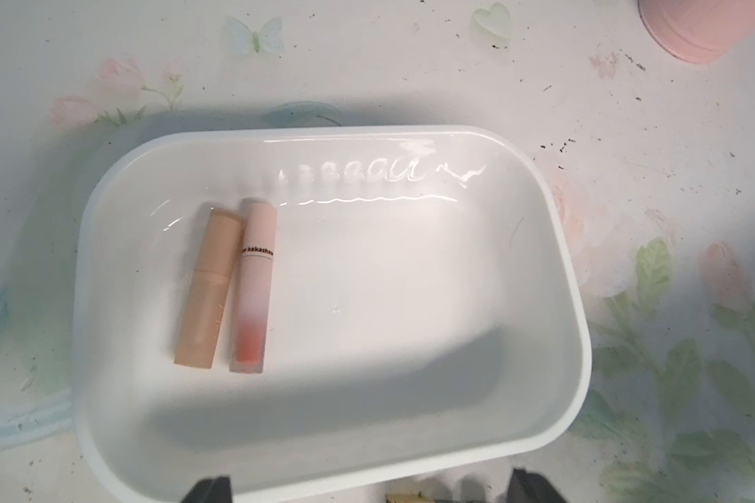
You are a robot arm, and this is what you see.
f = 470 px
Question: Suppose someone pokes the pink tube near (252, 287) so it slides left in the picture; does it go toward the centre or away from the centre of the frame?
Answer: Away from the centre

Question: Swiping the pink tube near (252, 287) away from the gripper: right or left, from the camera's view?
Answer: Left

